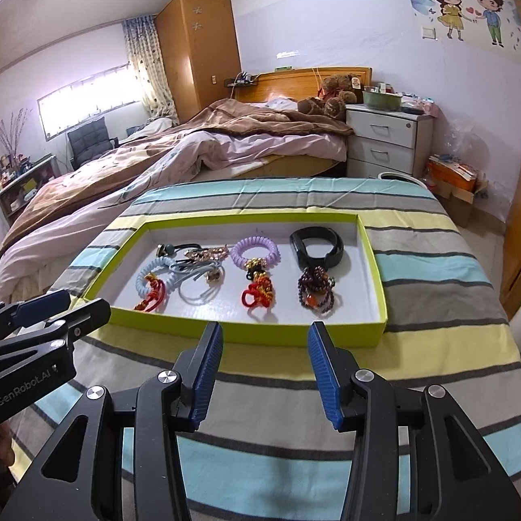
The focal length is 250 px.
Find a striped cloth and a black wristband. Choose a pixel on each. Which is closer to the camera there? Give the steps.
Striped cloth: pixel (266, 454), depth ≈ 12.6 cm
Black wristband: pixel (318, 233), depth ≈ 28.4 cm
Compare the depths: 12.6 < 28.4
Closer to the camera: striped cloth
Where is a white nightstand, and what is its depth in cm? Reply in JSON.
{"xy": [387, 141], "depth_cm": 101.0}
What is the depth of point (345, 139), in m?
1.168
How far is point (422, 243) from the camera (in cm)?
26.4
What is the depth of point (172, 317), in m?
0.182
